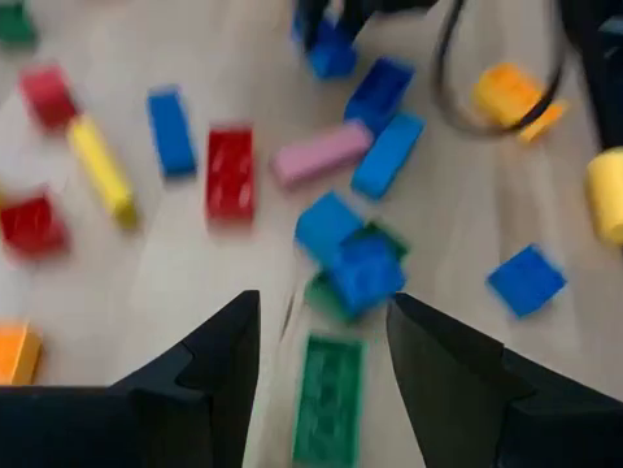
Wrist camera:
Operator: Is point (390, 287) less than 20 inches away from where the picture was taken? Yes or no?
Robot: yes
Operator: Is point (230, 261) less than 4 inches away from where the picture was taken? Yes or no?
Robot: no
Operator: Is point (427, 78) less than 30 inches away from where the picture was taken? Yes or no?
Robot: yes
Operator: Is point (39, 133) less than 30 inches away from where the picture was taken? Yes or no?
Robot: yes
